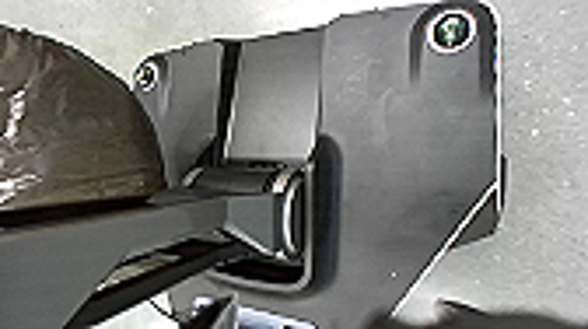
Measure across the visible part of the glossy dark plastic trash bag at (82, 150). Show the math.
True size ≈ 14.5 cm
Edge pixels: (82, 57), (82, 201)
Apparent size = 201 − 57 = 144 px
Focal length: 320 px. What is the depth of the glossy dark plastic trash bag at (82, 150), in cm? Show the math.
Distance from the camera = focal length × true size ÷ apparent size = 320 × 14.5 ÷ 144 = 32.2 cm
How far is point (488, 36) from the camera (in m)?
0.39
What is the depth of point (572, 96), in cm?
56.3
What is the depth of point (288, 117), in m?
0.54
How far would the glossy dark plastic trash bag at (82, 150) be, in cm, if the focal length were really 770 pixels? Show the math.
Distance from the camera = focal length × true size ÷ apparent size = 770 × 14.5 ÷ 144 = 77.5 cm
